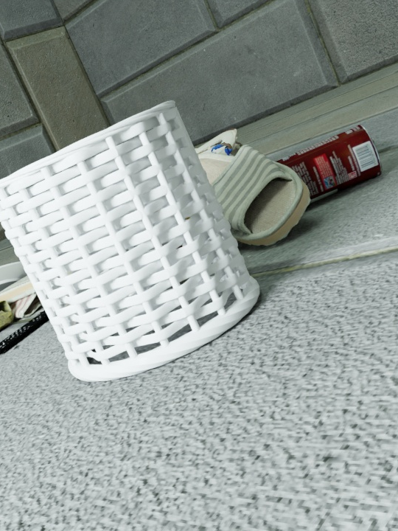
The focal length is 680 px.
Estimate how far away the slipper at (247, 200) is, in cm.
85.1
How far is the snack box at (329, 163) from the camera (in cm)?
85.5
